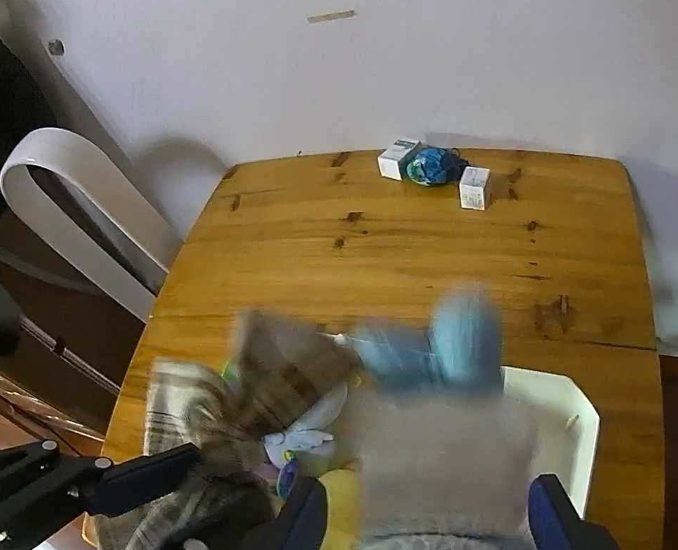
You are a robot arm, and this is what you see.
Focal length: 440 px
Would the spot at pixel [102, 80] be more than 49 centimetres from the camera in this shot? Return a boolean.
Answer:
True
which is nearer, the spot at pixel [85, 548] or the spot at pixel [517, 250]
Answer:
The spot at pixel [517, 250]
Distance of the spot at pixel [675, 66] from the lens? Round it. Say it as you would aloud.
Answer:
Thirty-nine centimetres
Pick the farther one: the spot at pixel [491, 165] or the spot at pixel [245, 197].
Answer:
The spot at pixel [245, 197]
How far is the spot at pixel [357, 315] from me, looking through this camera? Round it. Say it as you would aloud.
Answer:
Forty-nine centimetres
Judging from the image, how far is the spot at pixel [357, 315] from the spot at pixel [102, 80]? Round it. Say it as you would aloud.
Answer:
Sixty-seven centimetres
